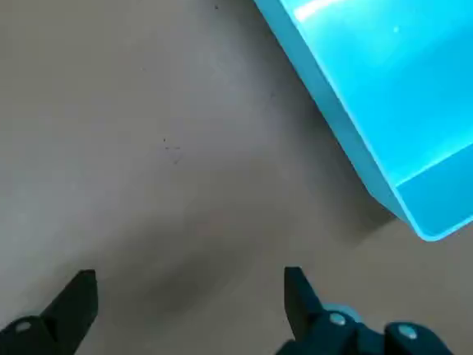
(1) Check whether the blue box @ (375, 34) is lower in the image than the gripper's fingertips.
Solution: No
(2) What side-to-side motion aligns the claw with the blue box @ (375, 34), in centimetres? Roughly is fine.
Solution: Right by 18 centimetres
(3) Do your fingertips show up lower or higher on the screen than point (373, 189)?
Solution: Lower
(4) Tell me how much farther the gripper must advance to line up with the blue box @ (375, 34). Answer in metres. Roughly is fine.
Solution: 0.20 metres
